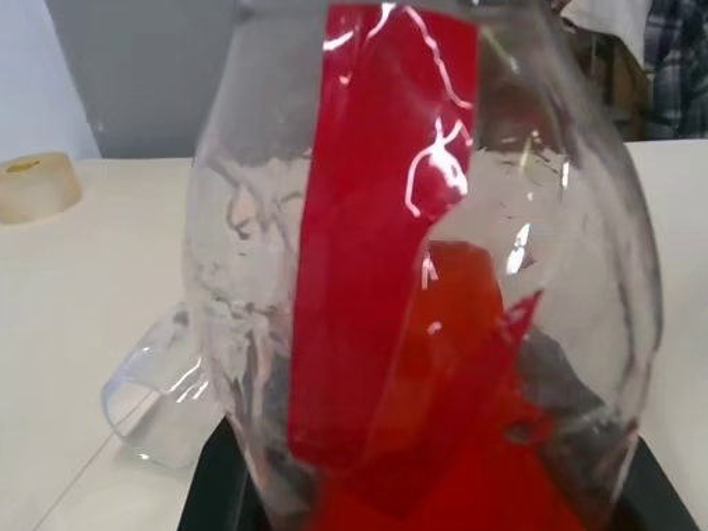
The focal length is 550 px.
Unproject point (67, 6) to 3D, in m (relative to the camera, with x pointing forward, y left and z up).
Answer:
(0.788, 0.408, 0.370)

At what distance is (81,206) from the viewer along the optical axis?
678mm

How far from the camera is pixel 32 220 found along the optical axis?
65.2cm

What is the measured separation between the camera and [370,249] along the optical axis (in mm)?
79

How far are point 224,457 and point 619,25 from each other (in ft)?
4.210

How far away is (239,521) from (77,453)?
11.51 inches

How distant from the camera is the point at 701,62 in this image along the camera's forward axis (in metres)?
1.059

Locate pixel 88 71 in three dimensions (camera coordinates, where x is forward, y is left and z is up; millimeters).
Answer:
(837, 401, 293)

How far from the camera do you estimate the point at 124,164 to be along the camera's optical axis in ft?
2.550

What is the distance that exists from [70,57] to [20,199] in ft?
1.024

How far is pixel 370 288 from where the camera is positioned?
0.244ft

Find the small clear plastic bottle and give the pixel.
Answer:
(419, 308)

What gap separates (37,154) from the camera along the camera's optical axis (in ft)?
2.355

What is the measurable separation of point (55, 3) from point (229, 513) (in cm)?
92.6

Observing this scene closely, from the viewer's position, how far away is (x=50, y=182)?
0.642 m
